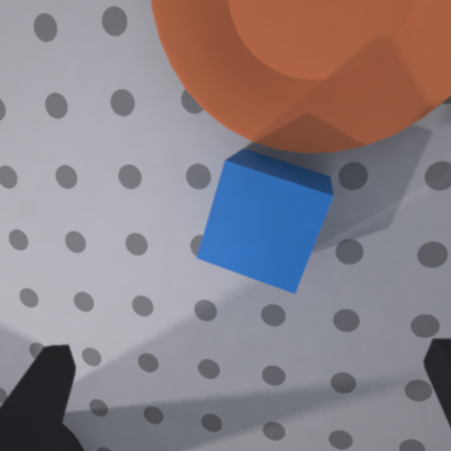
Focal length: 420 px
<question>Is 160 mm more than the distance from the fingertips to the point at x=262, y=257? Return a boolean.</question>
<answer>True</answer>
<question>How far ahead of the fingertips, along the approach axis, is the block near x=265, y=219?</question>
<answer>About 77 mm along the axis.</answer>
<question>Please tell me the depth of the point at x=47, y=68 as seen from the camera.</question>
<answer>249 mm from the camera.</answer>
